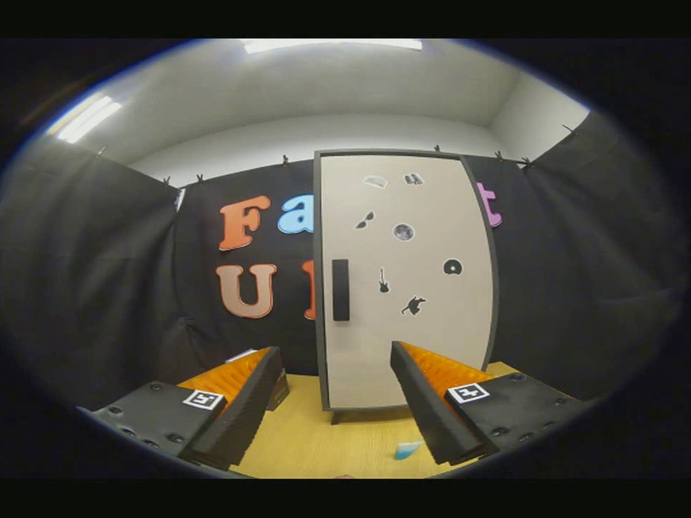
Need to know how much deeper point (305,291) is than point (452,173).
0.407 m.
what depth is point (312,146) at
2.403 m.
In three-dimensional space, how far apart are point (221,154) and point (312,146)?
1.120 m.
